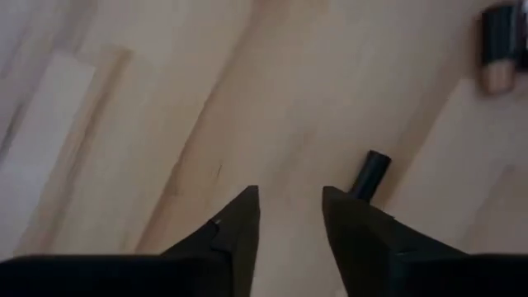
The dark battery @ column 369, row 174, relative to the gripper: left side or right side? right
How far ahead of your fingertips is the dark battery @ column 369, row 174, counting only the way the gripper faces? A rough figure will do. 0.06 metres
